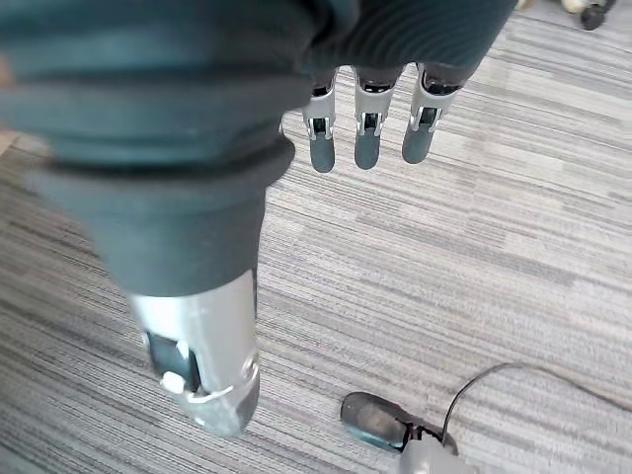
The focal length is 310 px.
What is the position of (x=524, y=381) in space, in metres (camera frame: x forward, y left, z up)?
(0.501, -0.359, -0.208)

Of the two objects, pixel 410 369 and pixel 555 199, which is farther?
pixel 555 199

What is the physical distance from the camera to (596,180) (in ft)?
2.038

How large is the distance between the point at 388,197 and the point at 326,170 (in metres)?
0.461

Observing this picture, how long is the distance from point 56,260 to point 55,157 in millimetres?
703

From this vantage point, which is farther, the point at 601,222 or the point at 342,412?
the point at 601,222

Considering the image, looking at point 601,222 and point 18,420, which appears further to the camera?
point 601,222

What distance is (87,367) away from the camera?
0.529 m

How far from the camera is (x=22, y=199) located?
2.134ft

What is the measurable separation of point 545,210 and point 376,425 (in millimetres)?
509

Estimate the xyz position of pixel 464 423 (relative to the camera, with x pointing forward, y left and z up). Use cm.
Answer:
(48.6, -25.4, -26.6)

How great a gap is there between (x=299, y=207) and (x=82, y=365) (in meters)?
0.472

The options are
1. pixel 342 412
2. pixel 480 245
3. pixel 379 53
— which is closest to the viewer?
pixel 379 53

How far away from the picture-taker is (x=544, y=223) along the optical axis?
591mm

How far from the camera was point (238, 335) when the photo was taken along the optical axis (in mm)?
63

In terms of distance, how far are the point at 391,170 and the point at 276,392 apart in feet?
1.567

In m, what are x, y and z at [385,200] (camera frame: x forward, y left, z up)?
(0.619, -0.168, 0.102)

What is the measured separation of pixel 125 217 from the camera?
46 mm

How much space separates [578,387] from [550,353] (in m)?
0.062

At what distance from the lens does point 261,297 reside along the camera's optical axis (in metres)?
0.560

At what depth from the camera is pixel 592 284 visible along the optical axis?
0.547m

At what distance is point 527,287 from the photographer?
1.805 ft

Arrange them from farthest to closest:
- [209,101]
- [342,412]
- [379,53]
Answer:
[342,412]
[379,53]
[209,101]
